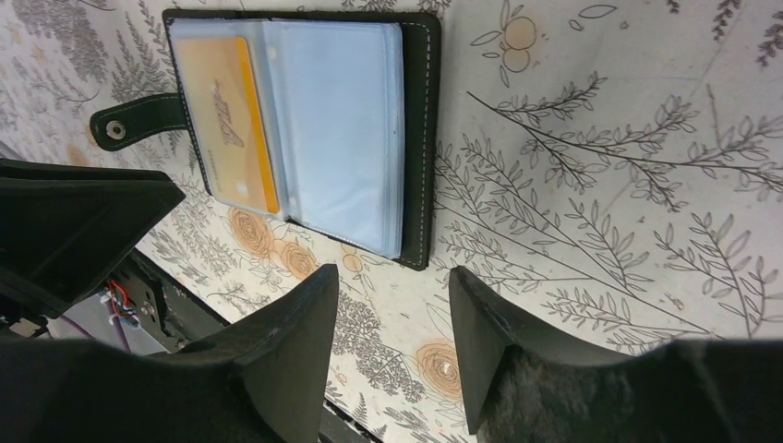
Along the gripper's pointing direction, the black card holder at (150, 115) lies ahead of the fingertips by 4 in.
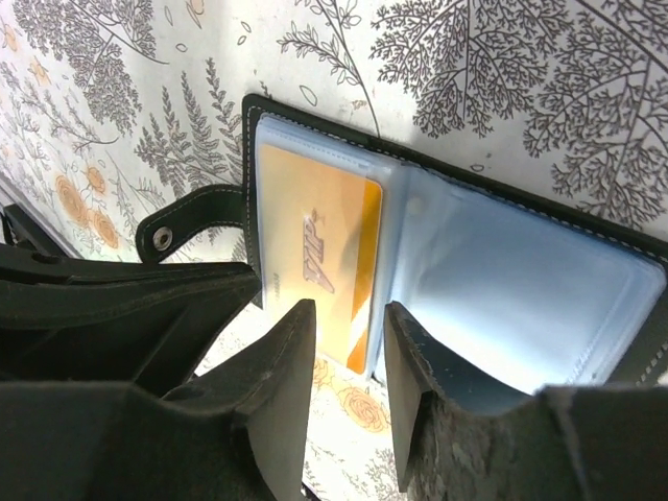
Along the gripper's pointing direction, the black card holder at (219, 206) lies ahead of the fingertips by 2 in.
